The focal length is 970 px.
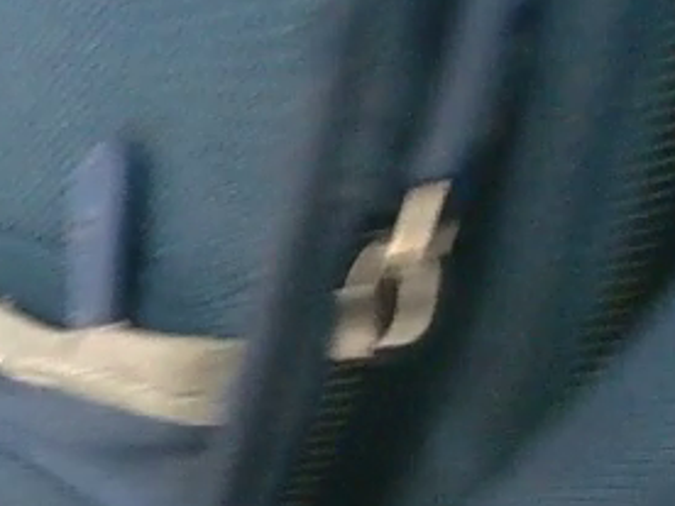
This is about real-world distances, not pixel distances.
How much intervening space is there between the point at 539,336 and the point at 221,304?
1.40 inches

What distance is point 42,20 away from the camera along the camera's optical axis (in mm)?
140

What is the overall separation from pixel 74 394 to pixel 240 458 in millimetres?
27

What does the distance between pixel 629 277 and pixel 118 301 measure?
6.1 cm

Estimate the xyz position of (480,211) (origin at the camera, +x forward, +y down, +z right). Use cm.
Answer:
(10.9, -0.4, 1.5)

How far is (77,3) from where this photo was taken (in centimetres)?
13.5

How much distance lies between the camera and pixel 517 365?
11.2 centimetres

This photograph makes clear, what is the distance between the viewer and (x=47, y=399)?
4.85 inches

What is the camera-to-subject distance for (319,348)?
0.108 metres

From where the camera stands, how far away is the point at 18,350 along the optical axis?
0.130m

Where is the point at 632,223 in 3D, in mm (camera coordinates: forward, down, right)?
(107, -3, 30)

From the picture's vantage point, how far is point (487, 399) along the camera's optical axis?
11.3cm

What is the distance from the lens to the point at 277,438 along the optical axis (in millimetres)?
108

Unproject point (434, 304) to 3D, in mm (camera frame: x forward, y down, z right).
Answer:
(110, 6, 10)

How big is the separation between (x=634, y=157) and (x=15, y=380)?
0.269ft

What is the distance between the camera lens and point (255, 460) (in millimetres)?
107
